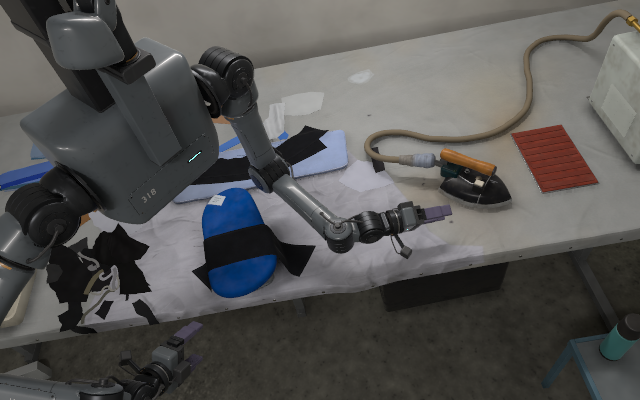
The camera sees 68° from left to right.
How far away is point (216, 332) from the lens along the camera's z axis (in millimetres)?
2153

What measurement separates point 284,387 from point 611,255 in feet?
5.039

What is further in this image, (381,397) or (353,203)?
(381,397)

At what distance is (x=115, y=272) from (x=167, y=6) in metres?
1.024

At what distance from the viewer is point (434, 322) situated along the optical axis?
2043 millimetres

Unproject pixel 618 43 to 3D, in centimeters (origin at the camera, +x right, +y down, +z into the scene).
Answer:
(86.0, -45.1, 138.1)

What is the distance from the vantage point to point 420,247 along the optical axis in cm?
135.6

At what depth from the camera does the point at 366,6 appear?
75.28 inches

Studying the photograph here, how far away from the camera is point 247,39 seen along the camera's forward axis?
1963 mm

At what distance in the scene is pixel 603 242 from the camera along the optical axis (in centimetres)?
133.4

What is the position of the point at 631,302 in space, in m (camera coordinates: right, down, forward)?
(1.287, 0.424, 1.980)

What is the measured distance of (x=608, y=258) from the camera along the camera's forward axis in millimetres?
2114

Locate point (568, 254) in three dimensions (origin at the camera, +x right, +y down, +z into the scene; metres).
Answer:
(1.116, 0.245, 2.152)

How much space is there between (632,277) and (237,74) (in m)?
1.905

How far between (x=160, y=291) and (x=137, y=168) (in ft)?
1.739

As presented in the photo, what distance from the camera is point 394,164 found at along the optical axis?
1.562m

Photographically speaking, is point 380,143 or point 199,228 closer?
point 199,228

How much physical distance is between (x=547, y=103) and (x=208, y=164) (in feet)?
3.881

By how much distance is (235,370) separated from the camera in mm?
2033

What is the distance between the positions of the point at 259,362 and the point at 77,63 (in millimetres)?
1630

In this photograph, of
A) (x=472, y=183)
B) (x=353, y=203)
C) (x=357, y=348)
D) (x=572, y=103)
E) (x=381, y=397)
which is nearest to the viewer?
(x=472, y=183)

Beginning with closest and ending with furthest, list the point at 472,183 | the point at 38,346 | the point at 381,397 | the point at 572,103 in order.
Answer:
the point at 472,183 → the point at 572,103 → the point at 381,397 → the point at 38,346

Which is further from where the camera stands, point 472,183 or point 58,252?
point 58,252
